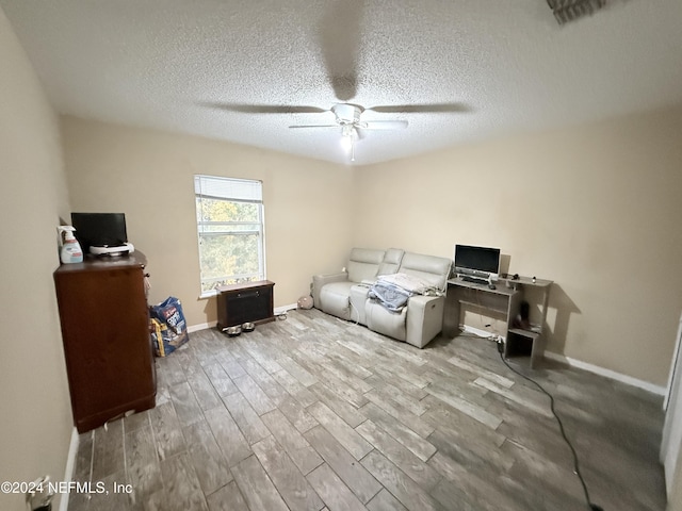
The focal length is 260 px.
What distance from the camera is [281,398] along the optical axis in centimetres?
219

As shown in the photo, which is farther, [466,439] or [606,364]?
[606,364]

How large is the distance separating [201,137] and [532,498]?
428 cm

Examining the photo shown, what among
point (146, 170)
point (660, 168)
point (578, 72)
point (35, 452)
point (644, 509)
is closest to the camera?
point (35, 452)

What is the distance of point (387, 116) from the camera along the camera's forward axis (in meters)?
2.51

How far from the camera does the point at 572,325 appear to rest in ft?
9.02

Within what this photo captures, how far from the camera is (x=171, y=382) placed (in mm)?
2385

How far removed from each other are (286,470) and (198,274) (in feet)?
8.51

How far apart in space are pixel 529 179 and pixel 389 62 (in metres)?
2.29

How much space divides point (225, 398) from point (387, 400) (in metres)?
1.34

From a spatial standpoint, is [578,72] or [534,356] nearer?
[578,72]

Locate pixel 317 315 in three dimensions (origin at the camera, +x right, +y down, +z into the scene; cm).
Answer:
(-37, 93, 410)

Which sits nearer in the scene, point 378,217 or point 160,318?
point 160,318

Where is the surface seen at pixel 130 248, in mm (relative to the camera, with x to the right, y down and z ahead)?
(-1839, -61, 2309)

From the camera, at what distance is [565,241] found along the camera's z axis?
2.77m

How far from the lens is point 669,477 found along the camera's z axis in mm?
1444

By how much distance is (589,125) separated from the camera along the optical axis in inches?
101

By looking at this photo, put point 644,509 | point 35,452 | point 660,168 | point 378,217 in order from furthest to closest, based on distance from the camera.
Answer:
point 378,217, point 660,168, point 644,509, point 35,452

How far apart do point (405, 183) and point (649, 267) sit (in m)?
2.80

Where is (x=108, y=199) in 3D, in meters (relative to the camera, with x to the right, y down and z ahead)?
(-2.42, -0.58, 2.74)

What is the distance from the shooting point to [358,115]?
233 centimetres

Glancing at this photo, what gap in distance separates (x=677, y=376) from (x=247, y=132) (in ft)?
13.7

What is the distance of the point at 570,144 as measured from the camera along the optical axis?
2668 mm
